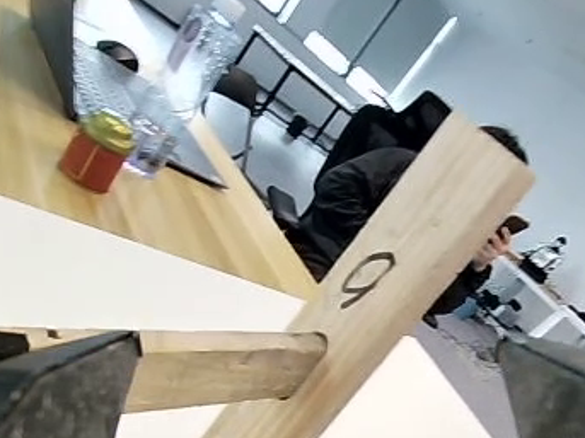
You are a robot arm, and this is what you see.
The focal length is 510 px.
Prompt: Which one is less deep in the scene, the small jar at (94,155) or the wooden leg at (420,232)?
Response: wooden leg

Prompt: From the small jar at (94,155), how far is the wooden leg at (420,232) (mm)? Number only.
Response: 411

